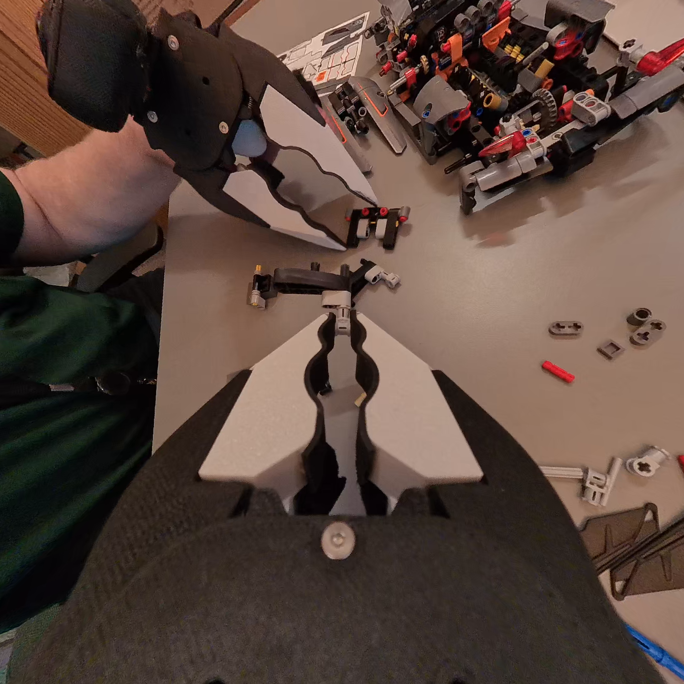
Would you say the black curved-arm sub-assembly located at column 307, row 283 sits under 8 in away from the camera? Yes.
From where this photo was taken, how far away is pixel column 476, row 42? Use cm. 21.1 cm.
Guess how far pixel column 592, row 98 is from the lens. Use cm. 16.6 cm.
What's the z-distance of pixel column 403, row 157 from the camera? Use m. 0.257 m.
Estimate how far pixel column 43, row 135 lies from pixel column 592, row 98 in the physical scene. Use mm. 832 mm.
